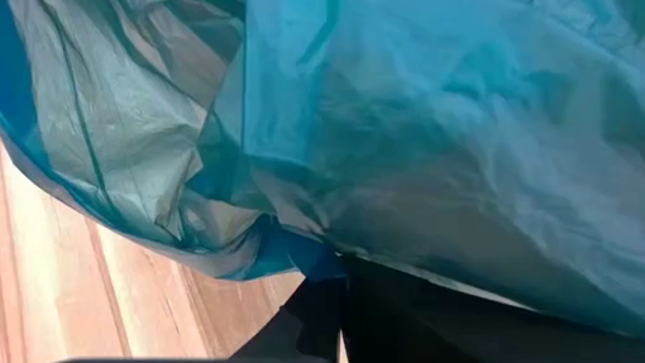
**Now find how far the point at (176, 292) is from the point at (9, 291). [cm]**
12.7 cm.

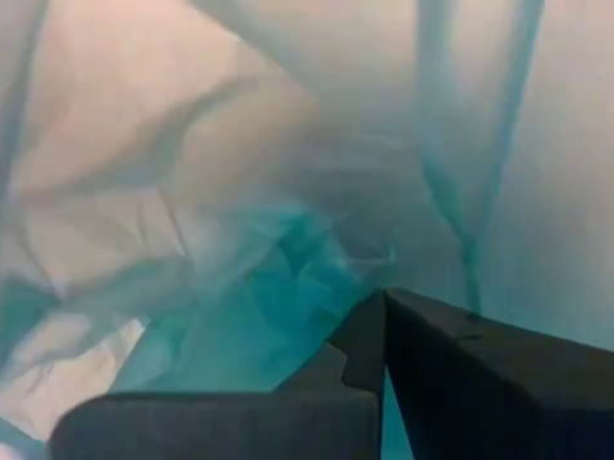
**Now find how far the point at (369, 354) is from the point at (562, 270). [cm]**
14.6 cm.

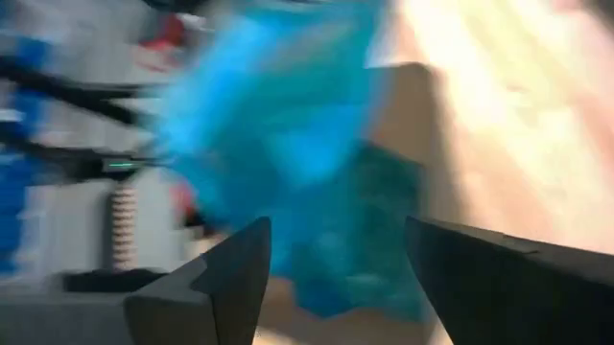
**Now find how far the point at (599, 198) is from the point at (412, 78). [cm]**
26.6 cm.

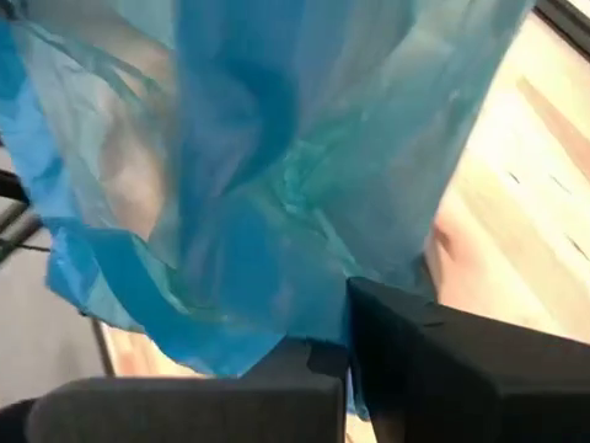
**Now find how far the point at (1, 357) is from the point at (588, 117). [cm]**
245.6 cm.

